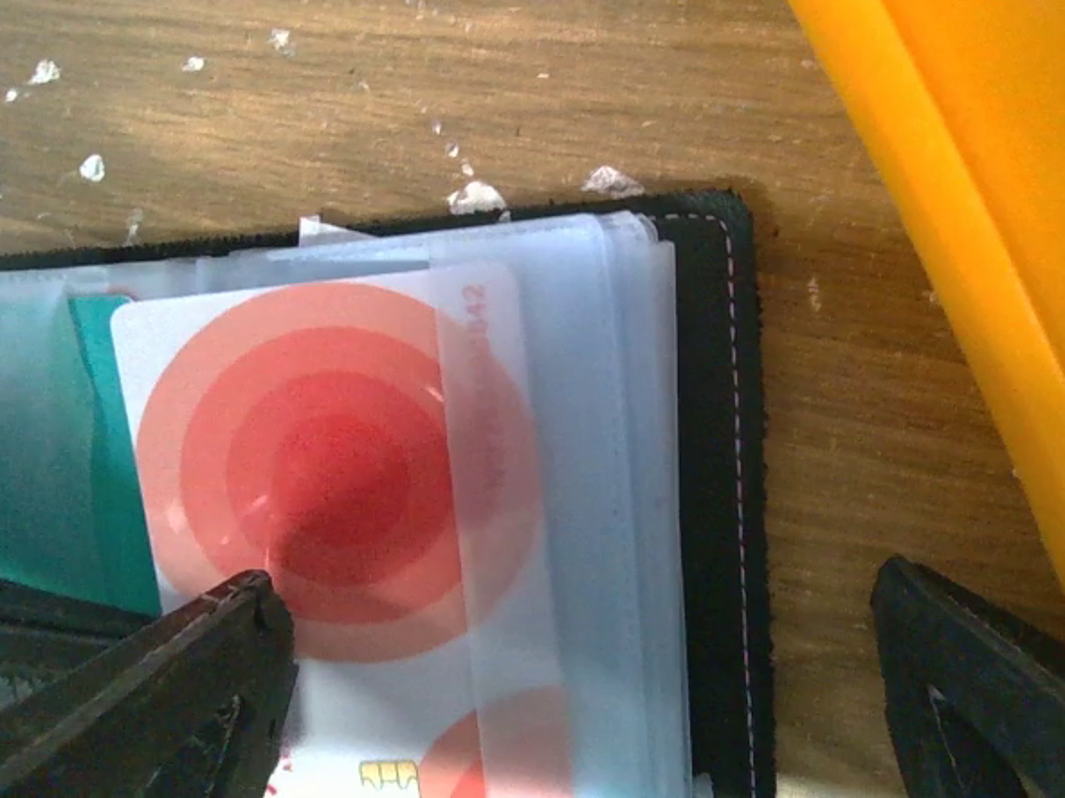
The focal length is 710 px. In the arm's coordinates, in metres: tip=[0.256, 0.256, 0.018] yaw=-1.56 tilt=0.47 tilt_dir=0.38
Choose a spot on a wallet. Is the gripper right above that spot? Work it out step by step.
Wallet: at (707, 226)
Going straight down, the gripper lands at: (583, 610)
Gap right in the picture ~ 0.017 m
Gap up in the picture ~ 0.052 m
Picture right, in the arm's axes = (cos(yaw), sin(yaw)) = (cos(-1.56), sin(-1.56)) = (0.011, -1.000)
Picture up, in the arm's axes = (-sin(yaw), cos(yaw)) = (1.000, 0.011)
Move = gap right * picture right + gap up * picture up = 0.017 * (0.011, -1.000) + 0.052 * (1.000, 0.011) = (0.052, -0.016) m
Goal = tip + move = (0.256, 0.256) + (0.052, -0.016) = (0.308, 0.240) m
Length of the move = sqrt(0.052**2 + (-0.016)**2) = 0.054 m
Lined up (within 0.02 m)? 0.054 >= 0.02, so no
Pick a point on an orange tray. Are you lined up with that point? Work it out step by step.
Orange tray: at (986, 60)
Going straight down, the gripper lands at: (583, 610)
Gap right in the picture ~ 0.041 m
Gap up in the picture ~ 0.060 m
Picture right, in the arm's axes = (cos(yaw), sin(yaw)) = (cos(-1.56), sin(-1.56)) = (0.011, -1.000)
Picture up, in the arm's axes = (-sin(yaw), cos(yaw)) = (1.000, 0.011)
Move = gap right * picture right + gap up * picture up = 0.041 * (0.011, -1.000) + 0.060 * (1.000, 0.011) = (0.060, -0.040) m
Goal = tip + move = (0.256, 0.256) + (0.060, -0.040) = (0.316, 0.216) m
Length of the move = sqrt(0.060**2 + (-0.040)**2) = 0.072 m
Lined up (within 0.02 m)? 0.072 >= 0.02, so no
